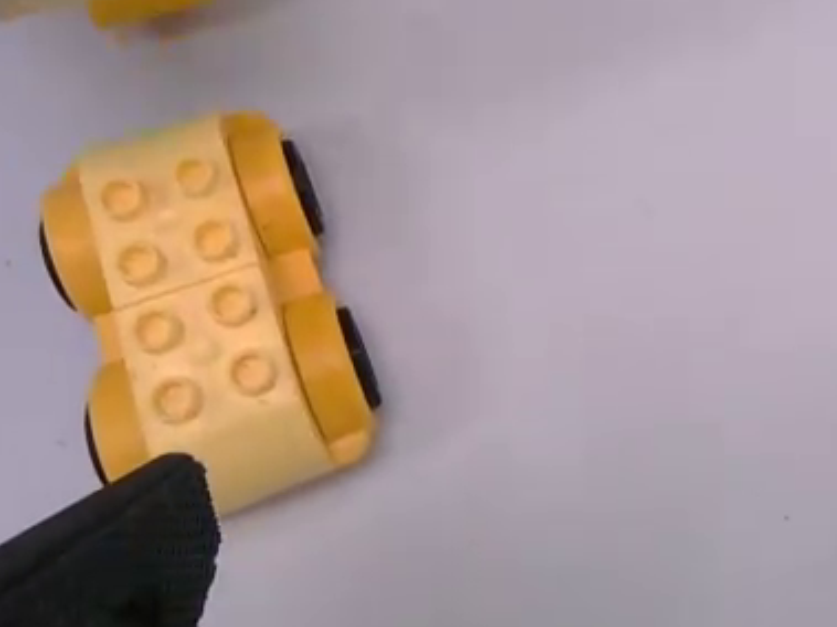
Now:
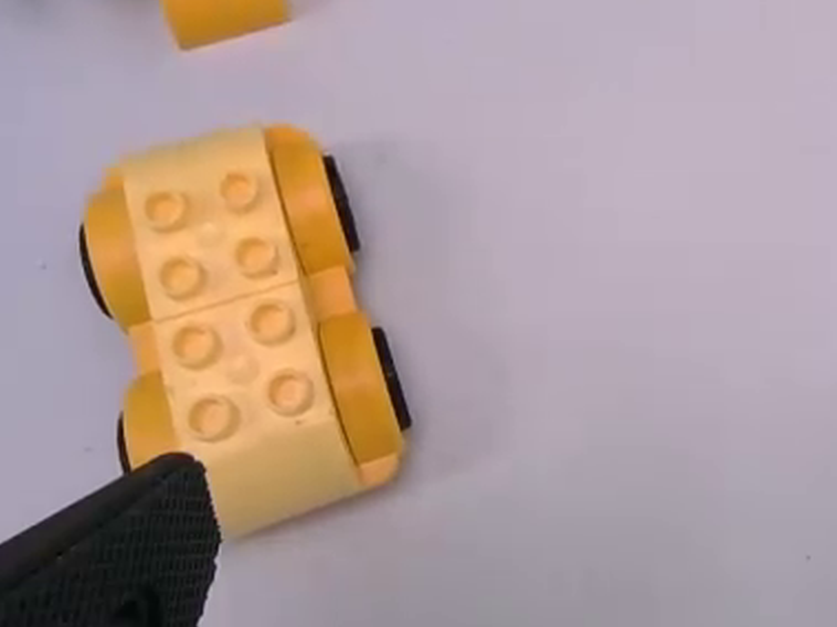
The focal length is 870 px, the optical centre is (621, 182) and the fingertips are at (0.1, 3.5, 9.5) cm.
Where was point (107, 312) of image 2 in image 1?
[69, 303]
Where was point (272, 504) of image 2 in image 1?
[246, 485]
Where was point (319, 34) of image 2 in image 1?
[272, 21]
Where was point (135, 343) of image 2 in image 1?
[100, 332]
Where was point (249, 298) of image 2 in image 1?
[208, 281]
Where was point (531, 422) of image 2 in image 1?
[502, 395]
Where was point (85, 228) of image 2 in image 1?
[44, 221]
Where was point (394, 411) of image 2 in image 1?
[362, 389]
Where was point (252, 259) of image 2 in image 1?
[211, 243]
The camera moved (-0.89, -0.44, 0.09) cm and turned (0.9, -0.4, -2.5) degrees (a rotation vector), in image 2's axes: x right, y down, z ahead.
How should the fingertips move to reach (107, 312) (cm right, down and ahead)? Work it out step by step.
Same point in image 1: (69, 303)
Lens distortion: small
Without the rotation = (69, 303) rotated by (-0.9, 0.4, 2.5) degrees = (71, 292)
Disparity in x = 71 - 107 = -36 px
Pixels from centre = 71 - 621 = -550 px
Depth = (focal length * move right - pixels from centre * move ahead) / disparity = (870 * (-0.89) - (-550) * 0.09) / (-36) = (-774.3 - (-49.5)) / (-36) = -724.8 / (-36) = 20.1 cm
Right of the camera = (x - centre x) * depth / focal length = (107 - 621) * 20.1 / 870 = -11.9 cm
Down from the camera = (y - centre y) * depth / focal length = (312 - 182) * 20.1 / 870 = 3.0 cm
From the fingertips = (right, down, depth) - fingertips = (-11.9, 3.0, 20.1) - (0.1, 3.5, 9.5) = (-12.0, -0.5, 10.6) cm
If I closed now, would that point be between the fingertips? no
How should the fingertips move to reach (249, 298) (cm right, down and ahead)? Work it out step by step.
Same point in image 1: (208, 281)
Lens distortion: small
Without the rotation = (208, 281) rotated by (-0.9, 0.4, 2.5) degrees = (210, 277)
Disparity in x = 210 - 249 = -39 px
Pixels from centre = 210 - 621 = -411 px
Depth = (focal length * move right - pixels from centre * move ahead) / disparity = (870 * (-0.89) - (-411) * 0.09) / (-39) = (-774.3 - (-36.99)) / (-39) = -737.31 / (-39) = 18.9 cm
Right of the camera = (x - centre x) * depth / focal length = (249 - 621) * 18.9 / 870 = -8.1 cm
Down from the camera = (y - centre y) * depth / focal length = (298 - 182) * 18.9 / 870 = 2.5 cm
From the fingertips = (right, down, depth) - fingertips = (-8.1, 2.5, 18.9) - (0.1, 3.5, 9.5) = (-8.2, -1.0, 9.4) cm
If I closed now, would that point be between the fingertips? no
